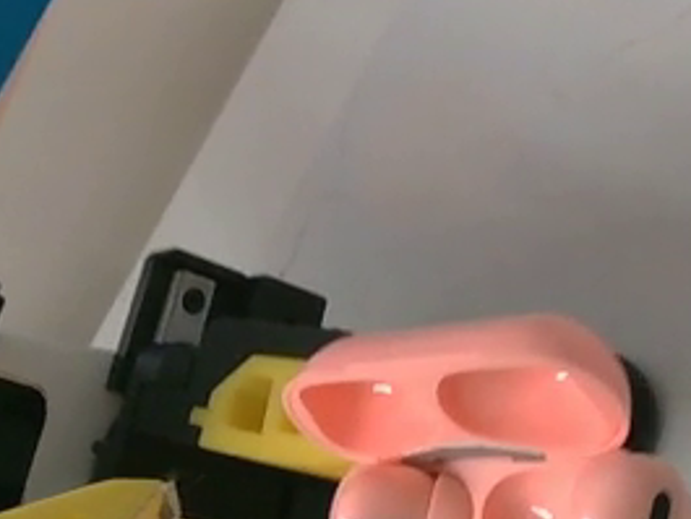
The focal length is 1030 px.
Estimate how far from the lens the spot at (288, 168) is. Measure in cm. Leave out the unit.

63.7

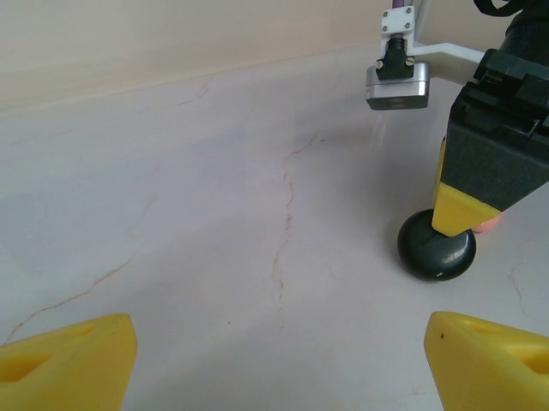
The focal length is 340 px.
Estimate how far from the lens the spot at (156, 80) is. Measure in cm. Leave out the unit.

48.1

